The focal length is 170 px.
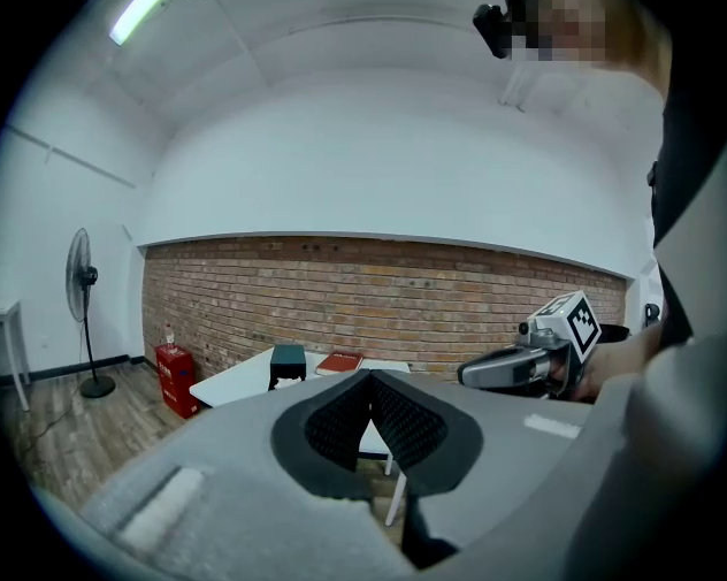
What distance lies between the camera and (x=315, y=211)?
2.806 ft

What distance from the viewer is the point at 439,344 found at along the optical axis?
2.990 ft

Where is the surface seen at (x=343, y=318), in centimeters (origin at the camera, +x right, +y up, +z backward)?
(-11.3, -15.6, -96.9)

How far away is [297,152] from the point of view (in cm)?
87.7

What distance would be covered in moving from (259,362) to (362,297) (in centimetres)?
63.4

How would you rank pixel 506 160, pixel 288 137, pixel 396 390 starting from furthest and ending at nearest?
1. pixel 288 137
2. pixel 506 160
3. pixel 396 390

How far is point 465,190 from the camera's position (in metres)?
0.76

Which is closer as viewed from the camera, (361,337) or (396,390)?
(396,390)

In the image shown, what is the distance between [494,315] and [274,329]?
4.392 feet

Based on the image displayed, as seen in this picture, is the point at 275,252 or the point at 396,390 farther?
the point at 275,252

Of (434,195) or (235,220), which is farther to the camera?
(235,220)

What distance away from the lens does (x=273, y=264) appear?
1024mm

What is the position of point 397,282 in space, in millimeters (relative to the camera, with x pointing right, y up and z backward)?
(188, 45, -947)

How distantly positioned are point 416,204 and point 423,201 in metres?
0.04

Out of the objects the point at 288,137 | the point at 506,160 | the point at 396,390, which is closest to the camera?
the point at 396,390

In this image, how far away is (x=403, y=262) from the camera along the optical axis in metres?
0.95

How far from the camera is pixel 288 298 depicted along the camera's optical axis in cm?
100.6

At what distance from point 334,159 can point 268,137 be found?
631 mm

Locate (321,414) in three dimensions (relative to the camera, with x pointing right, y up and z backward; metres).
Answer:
(-0.016, -0.048, -0.058)

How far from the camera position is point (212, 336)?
106.4cm

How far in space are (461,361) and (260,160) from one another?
5.971 feet

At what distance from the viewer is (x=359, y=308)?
96.2 centimetres

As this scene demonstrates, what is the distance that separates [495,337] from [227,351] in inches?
70.70
